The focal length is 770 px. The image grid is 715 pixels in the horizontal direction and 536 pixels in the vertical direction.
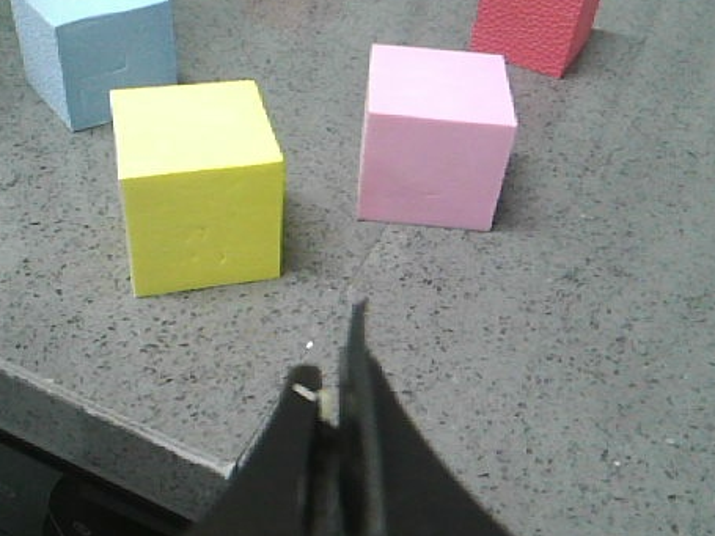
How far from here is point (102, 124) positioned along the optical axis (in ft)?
1.298

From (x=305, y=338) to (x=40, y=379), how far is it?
9.9 cm

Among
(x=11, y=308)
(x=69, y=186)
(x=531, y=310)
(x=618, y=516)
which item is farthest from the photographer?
(x=69, y=186)

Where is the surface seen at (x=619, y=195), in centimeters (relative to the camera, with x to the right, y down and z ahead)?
(13.0, -3.6, 39.2)

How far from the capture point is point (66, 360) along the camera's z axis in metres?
0.287

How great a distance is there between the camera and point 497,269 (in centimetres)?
34.4

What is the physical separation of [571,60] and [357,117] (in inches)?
6.22

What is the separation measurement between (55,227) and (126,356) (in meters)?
0.083

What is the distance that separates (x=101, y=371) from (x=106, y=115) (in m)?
0.164

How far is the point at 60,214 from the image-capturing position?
1.127ft

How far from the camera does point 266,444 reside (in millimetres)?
91

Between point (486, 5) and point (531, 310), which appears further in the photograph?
point (486, 5)

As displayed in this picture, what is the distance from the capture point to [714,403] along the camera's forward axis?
0.304m

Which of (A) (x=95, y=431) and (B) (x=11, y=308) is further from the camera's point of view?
(B) (x=11, y=308)

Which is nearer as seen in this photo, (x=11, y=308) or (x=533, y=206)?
(x=11, y=308)

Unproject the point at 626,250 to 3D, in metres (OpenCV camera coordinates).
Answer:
(0.123, -0.008, 0.362)

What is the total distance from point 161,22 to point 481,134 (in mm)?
175

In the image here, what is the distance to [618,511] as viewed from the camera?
0.875ft

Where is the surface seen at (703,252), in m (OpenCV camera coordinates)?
(0.159, -0.008, 0.367)

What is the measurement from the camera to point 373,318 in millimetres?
317

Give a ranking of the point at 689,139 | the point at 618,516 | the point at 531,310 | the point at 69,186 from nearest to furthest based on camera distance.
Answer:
the point at 618,516, the point at 531,310, the point at 69,186, the point at 689,139

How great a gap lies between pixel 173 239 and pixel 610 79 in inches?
12.20

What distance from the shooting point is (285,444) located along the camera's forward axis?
3.55 inches
